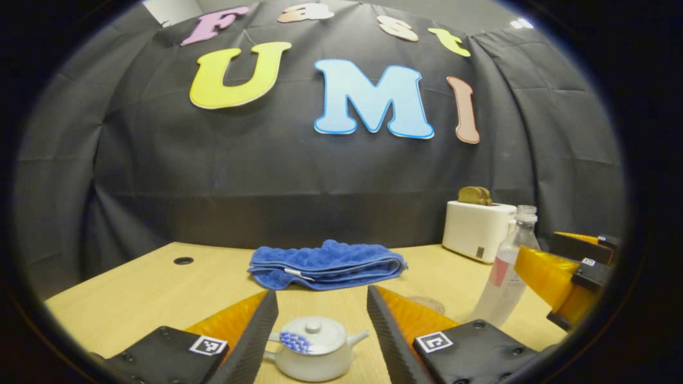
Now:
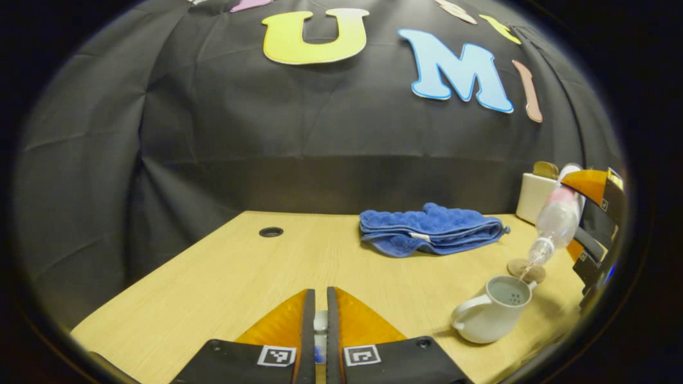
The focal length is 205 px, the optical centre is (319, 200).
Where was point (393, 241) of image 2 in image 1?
[271, 275]
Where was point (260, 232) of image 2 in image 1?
[174, 260]
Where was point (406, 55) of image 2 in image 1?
[318, 89]
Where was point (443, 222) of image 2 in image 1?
[332, 259]
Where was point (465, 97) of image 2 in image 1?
[374, 128]
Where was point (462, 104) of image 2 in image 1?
[369, 136]
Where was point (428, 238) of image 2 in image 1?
[301, 274]
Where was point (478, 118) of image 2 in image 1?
[389, 148]
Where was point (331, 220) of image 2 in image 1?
[239, 253]
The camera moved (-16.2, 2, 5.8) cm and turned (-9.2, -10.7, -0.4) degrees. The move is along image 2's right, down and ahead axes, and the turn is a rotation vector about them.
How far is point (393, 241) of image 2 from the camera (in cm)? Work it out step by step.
In image 1: (271, 275)
Lens distortion: too large to triangulate
Depth by eye ≈ 36.4 cm
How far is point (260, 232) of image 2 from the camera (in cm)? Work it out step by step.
In image 1: (174, 260)
Lens distortion: too large to triangulate
Depth by eye ≈ 44.8 cm
